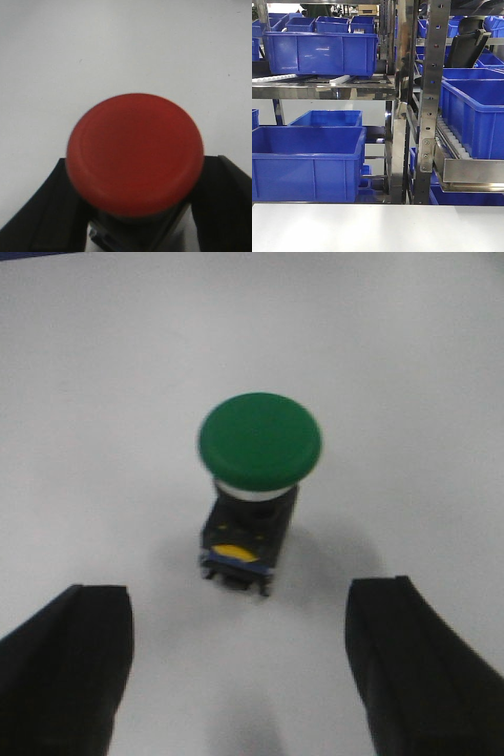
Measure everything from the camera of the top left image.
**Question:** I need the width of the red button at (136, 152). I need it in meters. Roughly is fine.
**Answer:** 0.04 m.

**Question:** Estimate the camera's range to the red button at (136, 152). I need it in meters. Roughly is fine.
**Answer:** 0.08 m.

